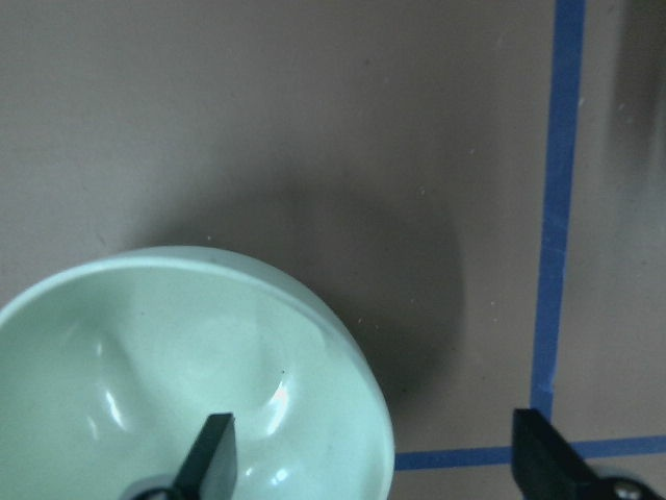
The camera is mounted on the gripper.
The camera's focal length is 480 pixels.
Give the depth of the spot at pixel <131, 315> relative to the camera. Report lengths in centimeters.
19.2 cm
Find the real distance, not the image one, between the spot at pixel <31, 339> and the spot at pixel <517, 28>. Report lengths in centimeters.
19.6 cm
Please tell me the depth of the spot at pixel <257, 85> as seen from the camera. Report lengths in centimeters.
17.5 cm
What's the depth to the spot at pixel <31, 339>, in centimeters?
15.8 cm
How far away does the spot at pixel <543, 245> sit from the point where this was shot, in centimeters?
19.2 cm
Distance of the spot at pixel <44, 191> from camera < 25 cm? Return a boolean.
true
